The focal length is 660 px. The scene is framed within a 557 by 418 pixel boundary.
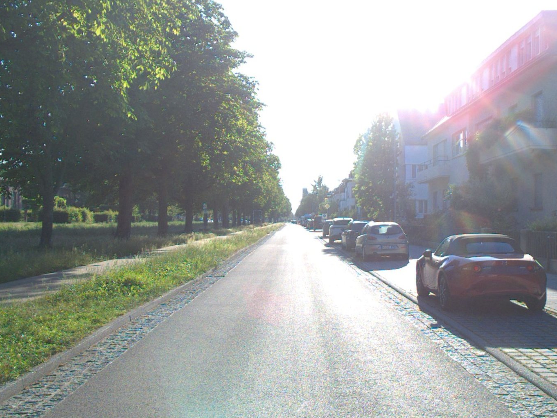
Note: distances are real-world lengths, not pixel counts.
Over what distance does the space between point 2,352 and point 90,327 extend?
174 cm

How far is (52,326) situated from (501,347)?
5.77 metres

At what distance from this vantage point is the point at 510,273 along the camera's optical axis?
1038cm

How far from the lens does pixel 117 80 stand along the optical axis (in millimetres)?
17452

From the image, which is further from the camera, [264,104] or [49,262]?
[264,104]

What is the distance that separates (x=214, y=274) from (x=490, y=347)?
12.4 metres

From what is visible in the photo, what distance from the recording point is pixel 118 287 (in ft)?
41.7

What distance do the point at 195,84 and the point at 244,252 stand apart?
24.3 ft

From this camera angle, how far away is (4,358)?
711cm

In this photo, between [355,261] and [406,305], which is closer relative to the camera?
[406,305]

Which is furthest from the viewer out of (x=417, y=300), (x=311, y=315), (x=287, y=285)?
(x=287, y=285)

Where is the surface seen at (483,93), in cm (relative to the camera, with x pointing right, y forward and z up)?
(990, 3153, 533)

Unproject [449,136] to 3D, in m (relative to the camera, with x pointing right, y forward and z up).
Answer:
(10.46, 40.13, 4.27)

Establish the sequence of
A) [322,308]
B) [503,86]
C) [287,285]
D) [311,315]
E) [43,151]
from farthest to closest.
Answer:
[503,86] > [43,151] > [287,285] > [322,308] > [311,315]

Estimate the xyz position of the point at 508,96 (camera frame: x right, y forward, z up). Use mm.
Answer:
(10525, 29821, 4915)

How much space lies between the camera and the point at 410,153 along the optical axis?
186 feet

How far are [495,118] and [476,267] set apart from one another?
18.2 metres

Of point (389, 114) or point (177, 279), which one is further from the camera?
point (389, 114)

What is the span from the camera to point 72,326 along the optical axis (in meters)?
9.02

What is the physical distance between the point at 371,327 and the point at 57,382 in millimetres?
4420

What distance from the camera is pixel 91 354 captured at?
316 inches

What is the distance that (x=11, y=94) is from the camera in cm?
2063

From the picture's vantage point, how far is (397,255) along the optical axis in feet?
80.5
